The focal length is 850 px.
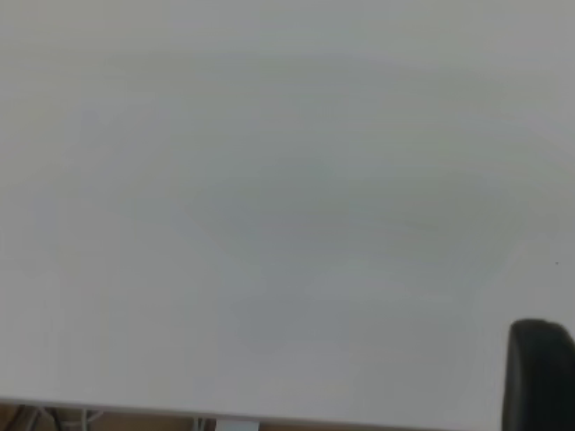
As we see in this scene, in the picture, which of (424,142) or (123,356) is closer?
(123,356)

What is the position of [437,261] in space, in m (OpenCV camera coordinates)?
(0.084, 0.026, 0.477)

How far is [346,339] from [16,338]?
17.9 centimetres

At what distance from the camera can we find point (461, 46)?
21.06 inches

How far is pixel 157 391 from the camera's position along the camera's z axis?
0.463 m

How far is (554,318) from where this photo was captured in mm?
457

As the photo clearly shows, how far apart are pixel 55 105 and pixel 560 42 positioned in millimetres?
318

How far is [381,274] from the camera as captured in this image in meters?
0.477

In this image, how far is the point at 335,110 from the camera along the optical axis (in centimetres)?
52.3

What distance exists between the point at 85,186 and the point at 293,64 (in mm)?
146

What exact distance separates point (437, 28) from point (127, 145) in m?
0.208

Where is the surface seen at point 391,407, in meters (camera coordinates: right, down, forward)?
(0.054, 0.101, 0.448)

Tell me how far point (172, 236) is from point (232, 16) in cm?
15.7

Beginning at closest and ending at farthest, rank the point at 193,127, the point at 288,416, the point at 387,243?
the point at 288,416 < the point at 387,243 < the point at 193,127

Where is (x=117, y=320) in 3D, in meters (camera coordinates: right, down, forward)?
(-0.092, 0.057, 0.481)

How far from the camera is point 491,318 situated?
46.2 cm

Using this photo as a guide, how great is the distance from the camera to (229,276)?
0.485 m

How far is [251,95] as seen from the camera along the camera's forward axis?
0.532 metres

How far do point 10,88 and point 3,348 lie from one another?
6.53 inches

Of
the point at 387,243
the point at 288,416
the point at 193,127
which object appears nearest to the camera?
the point at 288,416

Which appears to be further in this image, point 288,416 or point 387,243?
point 387,243

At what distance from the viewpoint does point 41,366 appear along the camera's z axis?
0.475 m

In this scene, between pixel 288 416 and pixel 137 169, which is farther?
pixel 137 169
